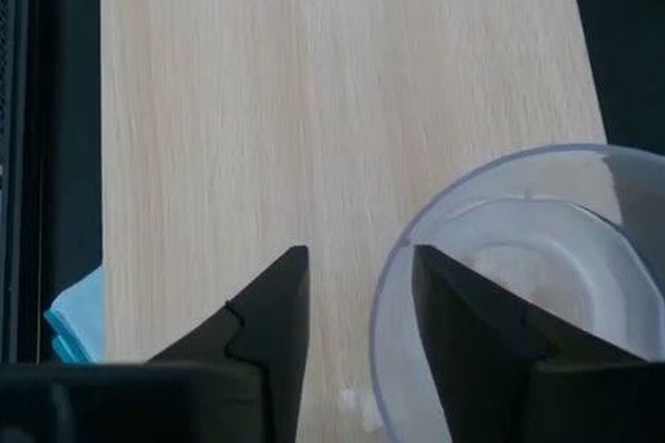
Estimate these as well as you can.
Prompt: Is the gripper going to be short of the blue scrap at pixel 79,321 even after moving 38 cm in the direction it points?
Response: No

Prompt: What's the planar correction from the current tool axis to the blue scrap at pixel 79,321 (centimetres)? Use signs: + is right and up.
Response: (-17.6, -13.9)

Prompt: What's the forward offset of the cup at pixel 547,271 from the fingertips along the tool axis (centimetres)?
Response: 4.0

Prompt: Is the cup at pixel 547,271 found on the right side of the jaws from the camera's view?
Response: Yes

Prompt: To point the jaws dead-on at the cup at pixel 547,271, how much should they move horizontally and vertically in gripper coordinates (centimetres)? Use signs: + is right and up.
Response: (6.6, -2.4)

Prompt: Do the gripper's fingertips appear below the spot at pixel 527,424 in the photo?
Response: No

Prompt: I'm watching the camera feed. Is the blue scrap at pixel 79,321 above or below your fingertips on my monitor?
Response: Below

